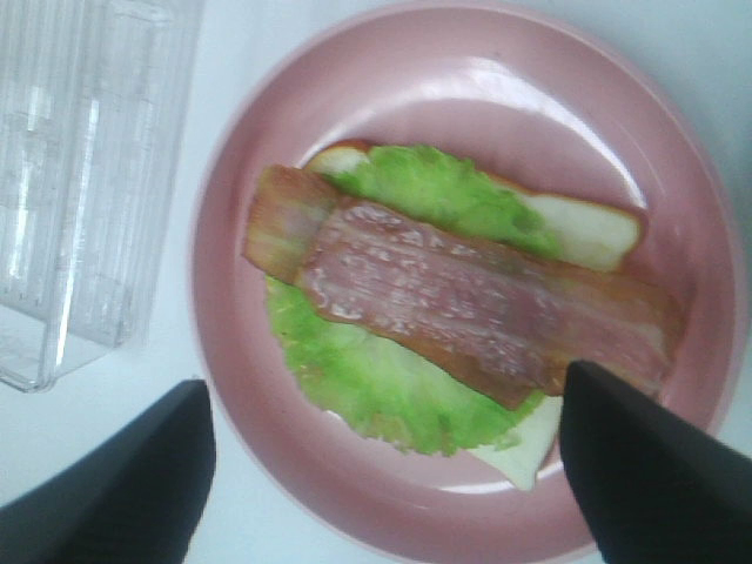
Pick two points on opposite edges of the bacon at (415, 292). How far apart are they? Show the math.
True size ≈ 15.8 cm
Endpoints: (249, 238), (665, 373)
Size in the image = sqrt((665 - 249)^2 + (373 - 238)^2) = 437 px
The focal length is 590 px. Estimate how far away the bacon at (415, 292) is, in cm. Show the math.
Depth = focal length * true size / size in the image = 590 * 15.8 / 437 = 21.3 cm
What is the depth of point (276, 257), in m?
0.233
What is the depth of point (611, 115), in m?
0.212
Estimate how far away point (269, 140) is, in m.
0.246
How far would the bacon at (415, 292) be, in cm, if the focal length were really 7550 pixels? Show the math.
Depth = focal length * true size / size in the image = 7550 * 15.8 / 437 = 273.0 cm
